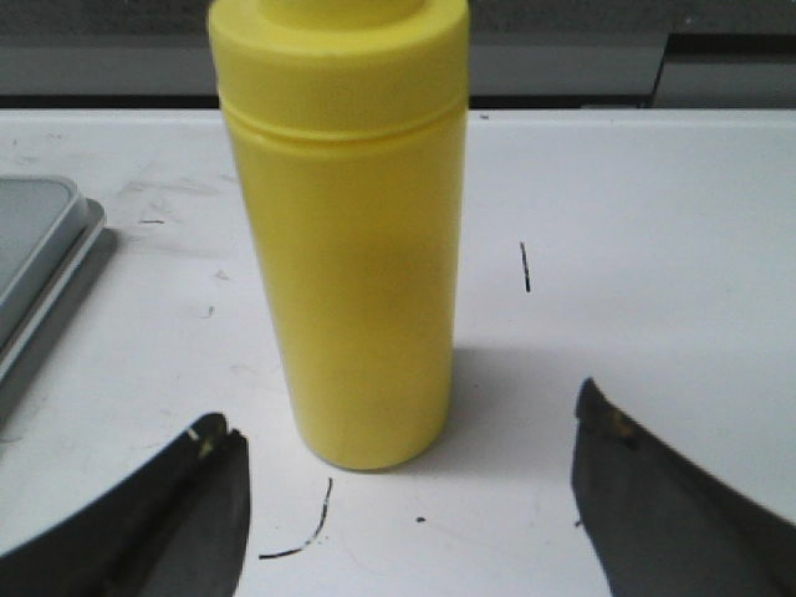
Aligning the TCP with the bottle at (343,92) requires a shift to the left.
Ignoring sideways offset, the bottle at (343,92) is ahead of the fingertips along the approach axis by 0.036 m.
